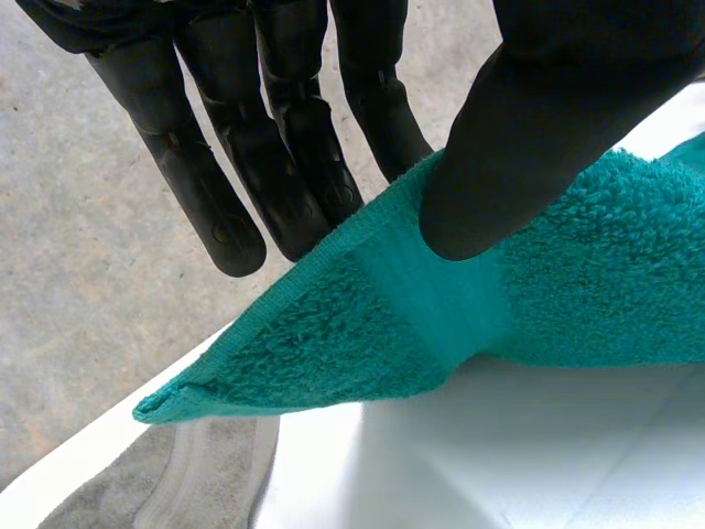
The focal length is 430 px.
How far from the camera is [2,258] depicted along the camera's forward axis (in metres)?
0.527

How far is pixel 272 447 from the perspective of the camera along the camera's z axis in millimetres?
332

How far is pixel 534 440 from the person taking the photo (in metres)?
0.233

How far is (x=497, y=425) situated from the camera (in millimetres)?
253

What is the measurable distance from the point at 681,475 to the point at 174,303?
0.594 metres

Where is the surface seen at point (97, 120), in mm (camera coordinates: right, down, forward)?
(-329, -190, 551)

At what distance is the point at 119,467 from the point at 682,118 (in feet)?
2.213

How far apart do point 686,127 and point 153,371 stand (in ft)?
2.386

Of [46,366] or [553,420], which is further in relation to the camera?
[46,366]

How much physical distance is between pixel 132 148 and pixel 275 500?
0.490 meters

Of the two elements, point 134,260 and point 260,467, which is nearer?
point 260,467

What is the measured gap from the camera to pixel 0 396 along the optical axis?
0.545 meters

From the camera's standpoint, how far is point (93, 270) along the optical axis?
571mm

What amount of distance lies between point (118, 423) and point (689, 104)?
790mm

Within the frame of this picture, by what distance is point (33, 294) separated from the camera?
546 mm

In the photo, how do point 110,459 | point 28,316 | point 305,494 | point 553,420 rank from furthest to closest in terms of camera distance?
point 28,316, point 110,459, point 305,494, point 553,420

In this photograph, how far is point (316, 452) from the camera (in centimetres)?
31.0

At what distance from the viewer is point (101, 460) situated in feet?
1.547

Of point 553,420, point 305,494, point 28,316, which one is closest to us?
point 553,420

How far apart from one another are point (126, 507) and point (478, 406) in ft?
0.931

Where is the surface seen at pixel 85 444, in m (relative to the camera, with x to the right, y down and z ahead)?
(-0.334, 0.220, 0.534)

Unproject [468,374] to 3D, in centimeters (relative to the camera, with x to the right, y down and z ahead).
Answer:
(7.9, 7.3, 29.7)
